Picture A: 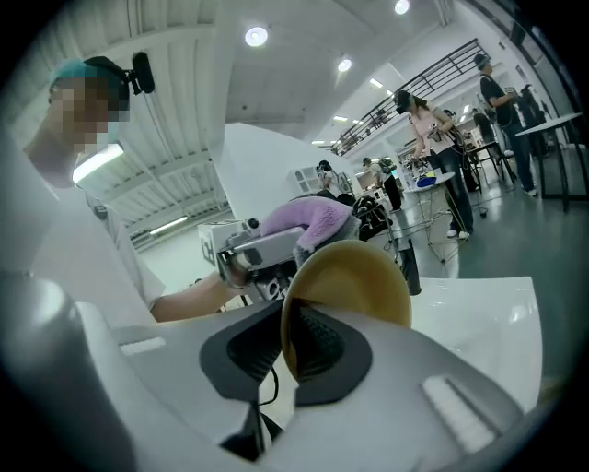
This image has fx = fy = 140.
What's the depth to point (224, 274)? around 0.6 feet
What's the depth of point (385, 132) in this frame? around 13.4 feet
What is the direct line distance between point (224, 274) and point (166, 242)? around 19.8 feet
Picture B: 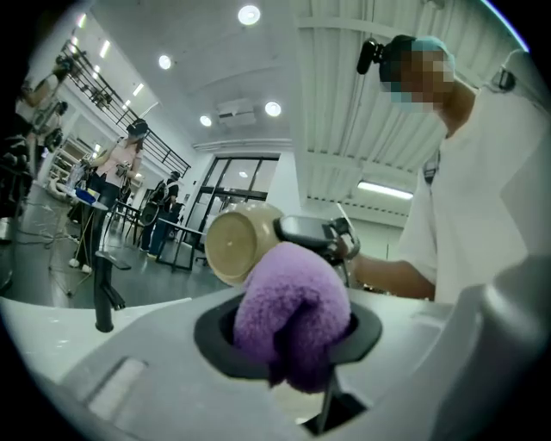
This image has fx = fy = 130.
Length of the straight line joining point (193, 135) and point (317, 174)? around 22.8 feet
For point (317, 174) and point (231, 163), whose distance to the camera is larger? point (231, 163)
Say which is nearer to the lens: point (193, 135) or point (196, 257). point (196, 257)
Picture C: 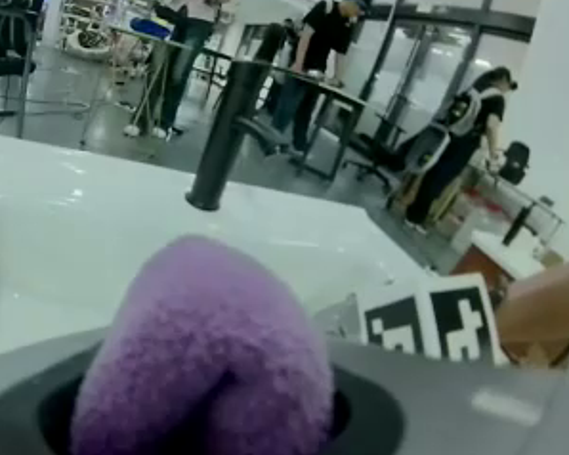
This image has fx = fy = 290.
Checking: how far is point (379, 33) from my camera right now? around 16.2 feet
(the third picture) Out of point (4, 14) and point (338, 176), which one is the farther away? point (338, 176)
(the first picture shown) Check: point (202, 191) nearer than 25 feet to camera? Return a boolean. true
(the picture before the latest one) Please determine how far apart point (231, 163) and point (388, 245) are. around 23.9 feet
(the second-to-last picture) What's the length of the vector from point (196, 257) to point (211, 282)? around 5.3 feet
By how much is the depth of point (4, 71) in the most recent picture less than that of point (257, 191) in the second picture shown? 14.2 feet
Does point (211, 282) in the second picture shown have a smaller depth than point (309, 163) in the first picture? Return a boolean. true
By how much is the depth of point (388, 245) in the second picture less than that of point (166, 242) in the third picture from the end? 2.1 feet
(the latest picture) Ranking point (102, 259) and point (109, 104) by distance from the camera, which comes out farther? point (109, 104)
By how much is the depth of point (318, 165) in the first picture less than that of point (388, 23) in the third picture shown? 3.4 feet
